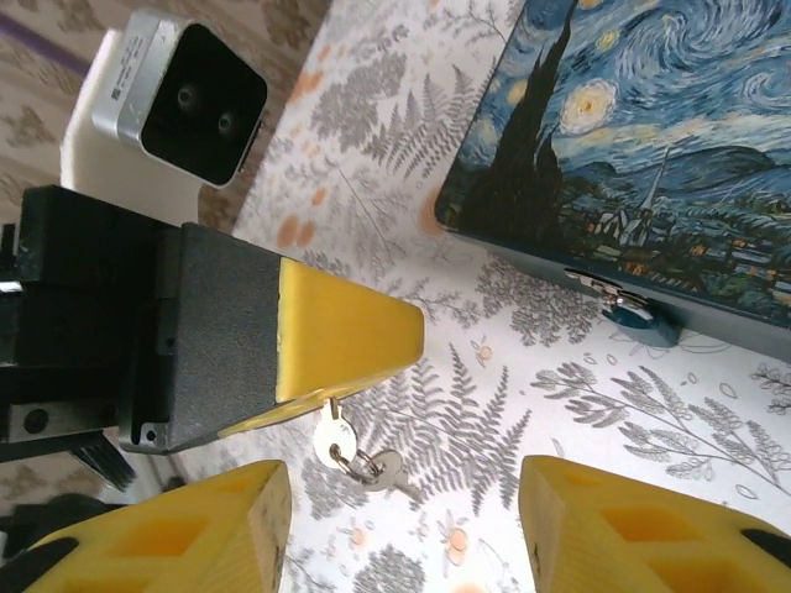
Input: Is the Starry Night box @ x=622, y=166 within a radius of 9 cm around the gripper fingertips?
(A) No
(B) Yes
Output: A
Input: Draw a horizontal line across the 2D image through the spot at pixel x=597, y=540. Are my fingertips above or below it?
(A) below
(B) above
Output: B
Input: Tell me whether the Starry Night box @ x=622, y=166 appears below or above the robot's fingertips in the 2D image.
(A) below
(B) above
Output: B
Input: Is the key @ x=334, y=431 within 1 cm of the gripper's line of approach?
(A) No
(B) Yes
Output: A
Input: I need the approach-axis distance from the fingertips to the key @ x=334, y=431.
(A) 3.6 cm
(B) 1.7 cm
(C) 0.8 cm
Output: A
